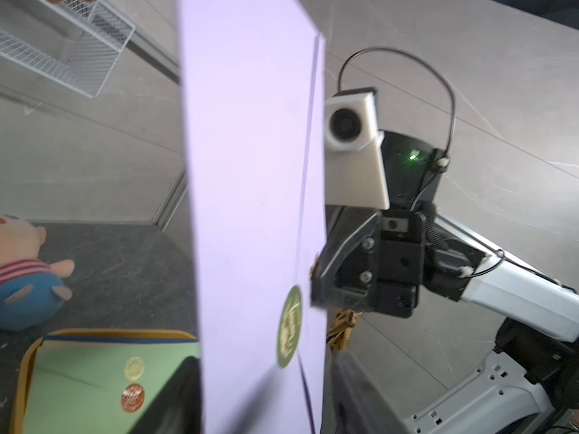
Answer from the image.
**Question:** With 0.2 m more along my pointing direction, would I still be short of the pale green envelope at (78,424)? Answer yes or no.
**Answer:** no

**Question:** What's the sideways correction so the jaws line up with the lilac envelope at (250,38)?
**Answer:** About 0.004 m to the left.

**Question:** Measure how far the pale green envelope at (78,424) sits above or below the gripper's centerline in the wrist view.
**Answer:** Go 0.241 m down.

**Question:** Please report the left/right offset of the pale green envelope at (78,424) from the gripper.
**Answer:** Approximately 0.206 m to the left.

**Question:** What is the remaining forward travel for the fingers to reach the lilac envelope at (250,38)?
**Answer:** Close to 0.012 m.

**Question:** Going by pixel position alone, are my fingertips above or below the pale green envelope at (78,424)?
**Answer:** The fingertips appear above the pale green envelope at (78,424) in the photo.

